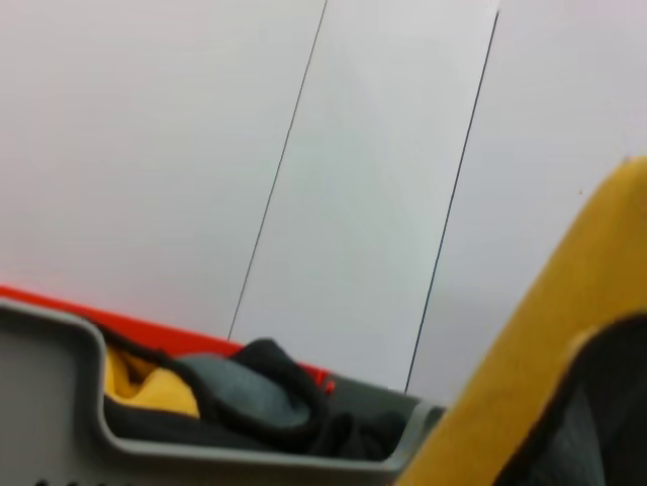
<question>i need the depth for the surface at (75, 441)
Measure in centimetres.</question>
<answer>20.0</answer>
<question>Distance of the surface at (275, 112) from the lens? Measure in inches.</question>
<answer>25.0</answer>
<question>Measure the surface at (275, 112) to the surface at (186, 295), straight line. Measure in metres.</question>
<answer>0.210</answer>
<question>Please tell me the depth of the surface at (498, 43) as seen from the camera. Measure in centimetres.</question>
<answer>107.2</answer>
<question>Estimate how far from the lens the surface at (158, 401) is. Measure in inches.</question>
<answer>10.7</answer>
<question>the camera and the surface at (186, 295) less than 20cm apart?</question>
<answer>No</answer>
